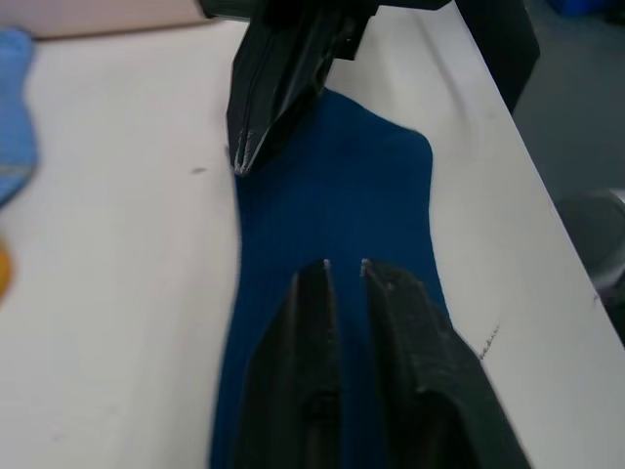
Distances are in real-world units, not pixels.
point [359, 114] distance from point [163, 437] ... 0.17 meters
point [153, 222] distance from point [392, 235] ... 0.11 meters
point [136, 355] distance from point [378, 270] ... 0.10 meters
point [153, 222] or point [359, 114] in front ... point [153, 222]
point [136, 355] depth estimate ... 0.14 meters
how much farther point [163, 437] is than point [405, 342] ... 0.06 meters
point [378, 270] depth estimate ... 0.08 meters
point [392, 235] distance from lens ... 0.16 meters
